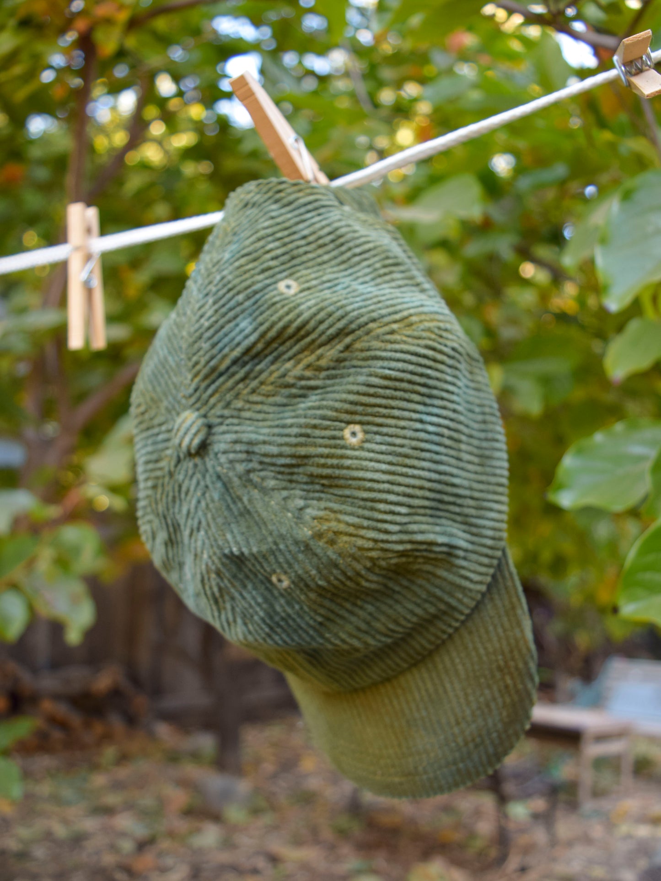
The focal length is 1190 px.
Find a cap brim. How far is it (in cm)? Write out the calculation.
Position in the image: (437, 705)
Endpoints: (340, 770), (530, 639)
Size in pixels = sqrt((530 - 340)^2 + (770 - 639)^2) = 231 px
Real size ≈ 10.1 cm
Depth = focal length * real size / size in pixels = 1190 * 10.1 / 231 = 52.0 cm
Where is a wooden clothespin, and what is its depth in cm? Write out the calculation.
Position in the image: (84, 279)
Endpoints: (81, 202), (90, 348)
Size in pixels = sqrt((90 - 81)^2 + (348 - 202)^2) = 146 px
Real size ≈ 6.9 cm
Depth = focal length * real size / size in pixels = 1190 * 6.9 / 146 = 56.2 cm
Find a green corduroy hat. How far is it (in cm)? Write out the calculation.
Position in the image: (338, 488)
Endpoints: (241, 189), (440, 792)
Size in pixels = sqrt((440 - 241)^2 + (792 - 189)^2) = 635 px
Real size ≈ 26.1 cm
Depth = focal length * real size / size in pixels = 1190 * 26.1 / 635 = 48.9 cm
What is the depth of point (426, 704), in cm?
51.6
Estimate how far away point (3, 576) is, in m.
0.827
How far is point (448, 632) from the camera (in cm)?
50.7
